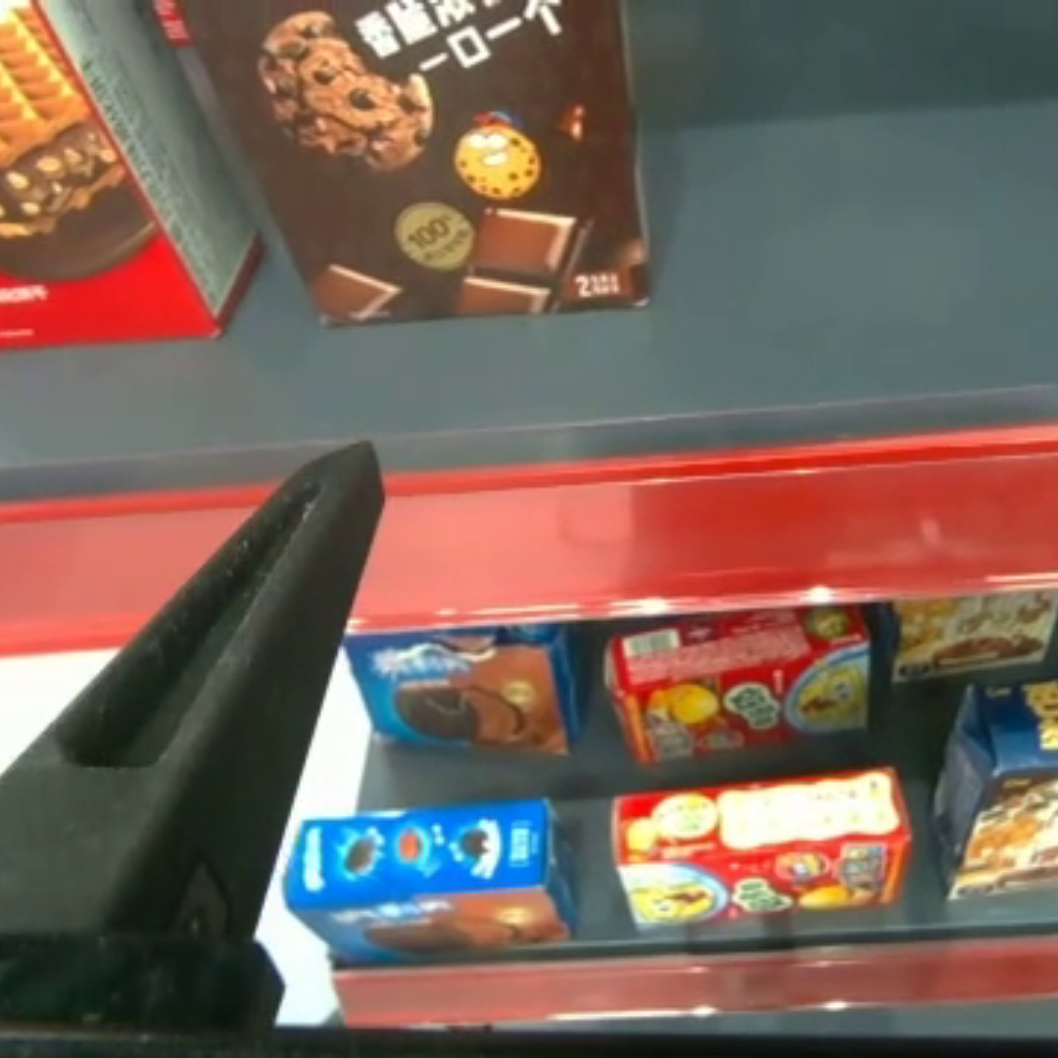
(1) If someone dragged the red box located at (x=730, y=680) to the brown cookie box located at (x=430, y=119), would that drag bring the object closer to the camera or farther from it?
Solution: closer
(2) In this photo, which way must the red box located at (x=730, y=680) travel vertically to reach the cracker box located at (x=765, y=847): up or down?
Solution: down
(3) The red box located at (x=730, y=680) stays where it is. Does the brown cookie box located at (x=430, y=119) need to move up or down in the image to get there?
Solution: down
